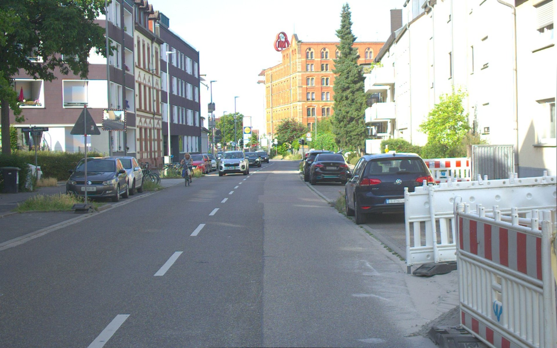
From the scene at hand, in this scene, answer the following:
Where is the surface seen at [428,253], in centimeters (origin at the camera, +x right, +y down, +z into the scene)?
(191, 104, 1246)

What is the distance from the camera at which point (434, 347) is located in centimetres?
794

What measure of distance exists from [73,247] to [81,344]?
888 centimetres

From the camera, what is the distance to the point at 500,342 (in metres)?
6.99

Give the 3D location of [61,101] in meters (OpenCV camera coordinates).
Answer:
(-13.64, -4.33, 63.11)

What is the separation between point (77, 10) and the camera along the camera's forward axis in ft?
144

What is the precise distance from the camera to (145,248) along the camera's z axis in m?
16.0

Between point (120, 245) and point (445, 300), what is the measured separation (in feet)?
25.9

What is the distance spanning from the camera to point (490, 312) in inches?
286

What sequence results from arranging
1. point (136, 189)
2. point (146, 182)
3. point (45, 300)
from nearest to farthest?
point (45, 300)
point (136, 189)
point (146, 182)

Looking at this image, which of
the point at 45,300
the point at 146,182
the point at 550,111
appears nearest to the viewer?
the point at 45,300

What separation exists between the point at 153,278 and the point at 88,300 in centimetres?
166

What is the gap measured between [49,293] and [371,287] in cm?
360

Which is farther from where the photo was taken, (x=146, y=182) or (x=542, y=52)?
(x=146, y=182)

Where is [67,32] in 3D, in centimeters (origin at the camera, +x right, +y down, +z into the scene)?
(-930, -608, 4410)

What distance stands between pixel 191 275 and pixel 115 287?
123 centimetres

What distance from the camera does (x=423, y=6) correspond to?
66.2m

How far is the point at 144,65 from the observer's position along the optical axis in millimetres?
76573

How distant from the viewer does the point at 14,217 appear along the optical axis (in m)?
24.2

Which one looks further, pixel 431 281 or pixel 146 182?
pixel 146 182

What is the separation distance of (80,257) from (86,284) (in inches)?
130

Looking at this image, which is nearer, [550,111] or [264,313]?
[264,313]

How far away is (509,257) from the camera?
672cm
